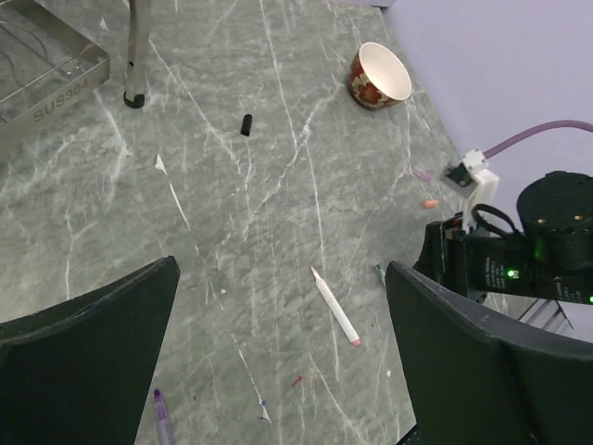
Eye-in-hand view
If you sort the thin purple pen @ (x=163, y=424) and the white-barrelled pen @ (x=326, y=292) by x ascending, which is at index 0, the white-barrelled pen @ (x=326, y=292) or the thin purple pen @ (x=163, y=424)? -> the thin purple pen
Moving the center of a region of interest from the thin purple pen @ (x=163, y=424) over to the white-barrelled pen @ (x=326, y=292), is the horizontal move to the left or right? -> right
